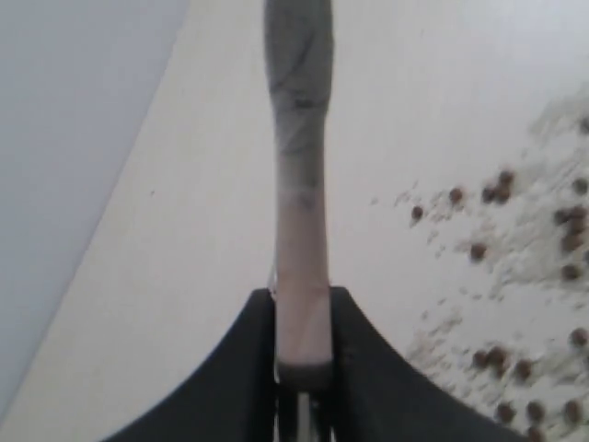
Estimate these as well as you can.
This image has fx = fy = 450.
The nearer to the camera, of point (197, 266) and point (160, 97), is point (197, 266).
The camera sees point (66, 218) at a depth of forty-three centimetres.
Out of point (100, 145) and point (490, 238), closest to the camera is point (490, 238).
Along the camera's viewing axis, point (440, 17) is thirty-five centimetres out.
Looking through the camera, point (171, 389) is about thirty-three centimetres away.
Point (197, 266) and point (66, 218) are fifteen centimetres apart.
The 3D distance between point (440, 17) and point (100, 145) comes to thirty-three centimetres.
